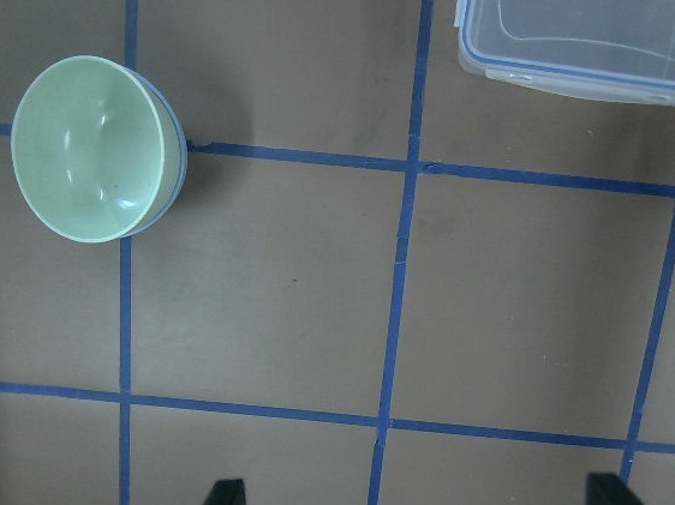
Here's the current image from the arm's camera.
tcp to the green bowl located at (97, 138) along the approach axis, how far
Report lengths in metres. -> It's 0.340 metres.
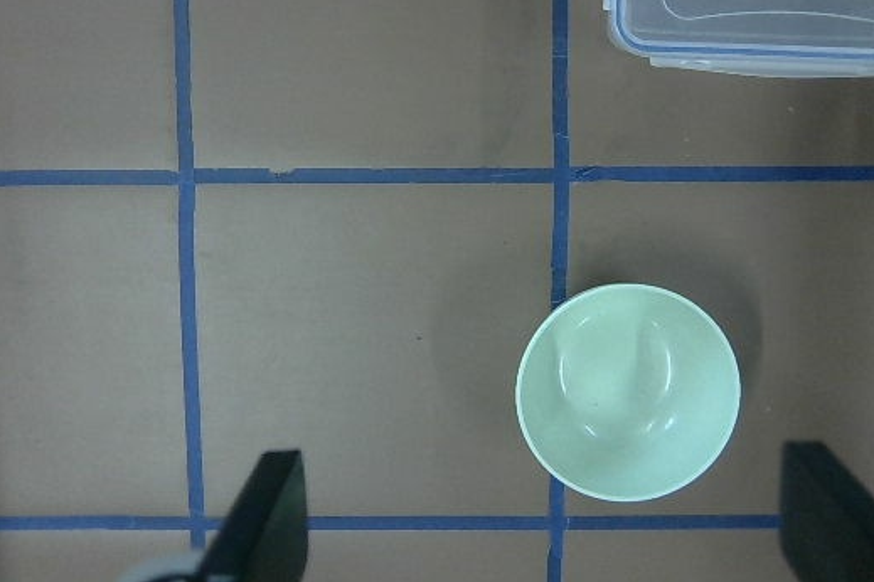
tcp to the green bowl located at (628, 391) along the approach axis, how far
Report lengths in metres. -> It's 0.352 metres.
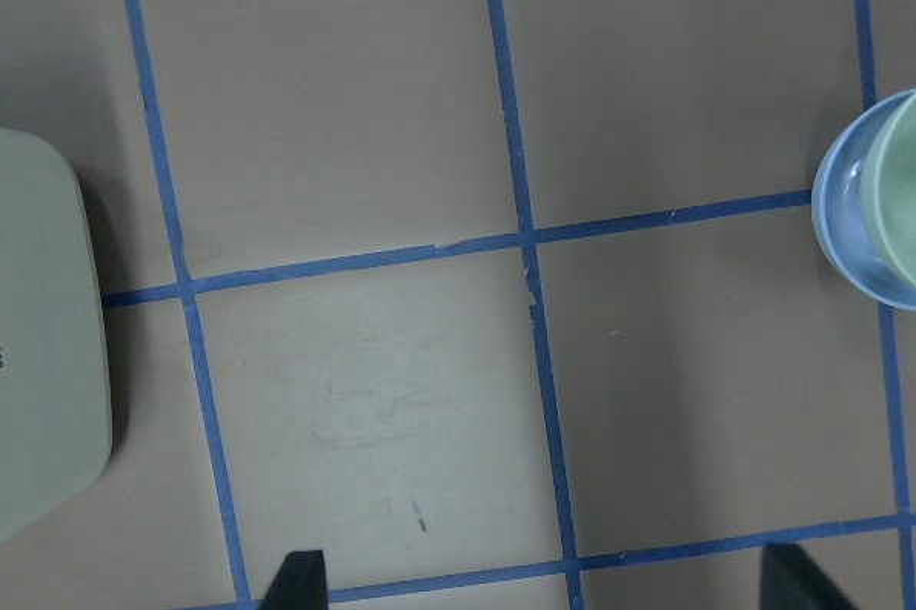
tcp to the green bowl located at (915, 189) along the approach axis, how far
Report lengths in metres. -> It's 0.271 metres.
